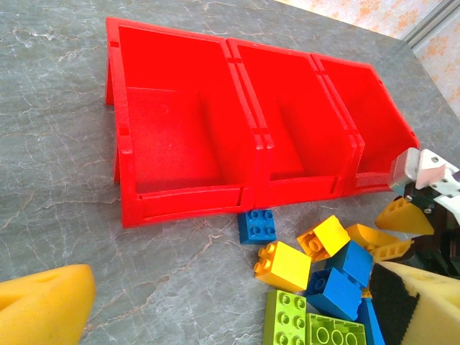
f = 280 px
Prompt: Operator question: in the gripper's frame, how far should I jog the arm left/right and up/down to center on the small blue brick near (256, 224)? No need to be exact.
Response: right by 1 in, then down by 4 in

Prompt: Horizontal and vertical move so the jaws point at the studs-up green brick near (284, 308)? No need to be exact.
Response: right by 2 in, then down by 6 in

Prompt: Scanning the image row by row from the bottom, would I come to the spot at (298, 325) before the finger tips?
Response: yes

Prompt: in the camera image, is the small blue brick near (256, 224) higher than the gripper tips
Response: yes

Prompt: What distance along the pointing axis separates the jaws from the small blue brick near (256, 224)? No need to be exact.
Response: 6 in

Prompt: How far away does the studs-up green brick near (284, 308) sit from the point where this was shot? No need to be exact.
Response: 10 in

